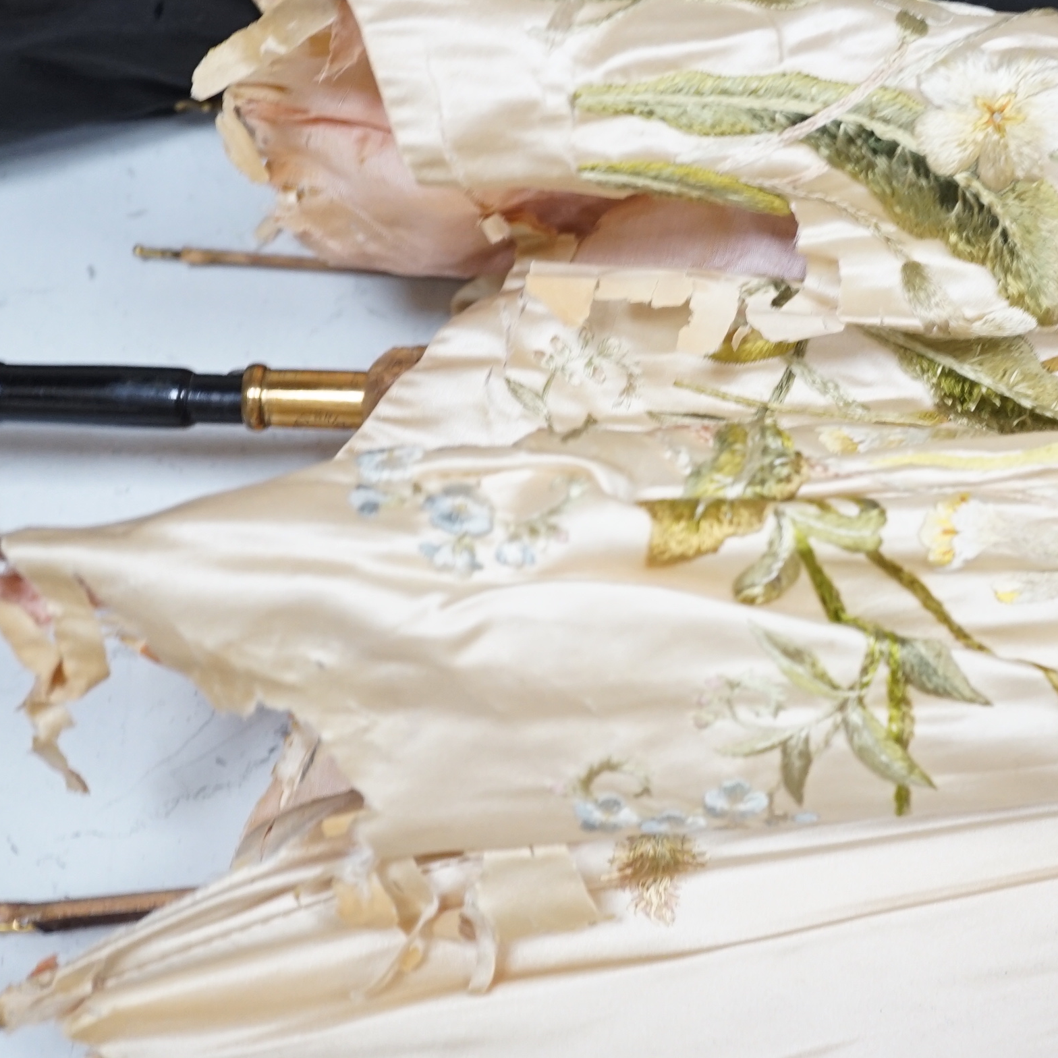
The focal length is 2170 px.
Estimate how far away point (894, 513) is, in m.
0.465
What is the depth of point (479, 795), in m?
0.466
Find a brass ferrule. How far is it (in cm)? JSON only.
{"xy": [302, 399], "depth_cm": 56.5}
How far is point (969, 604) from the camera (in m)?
0.464
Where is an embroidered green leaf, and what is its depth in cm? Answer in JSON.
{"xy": [879, 164], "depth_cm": 50.7}
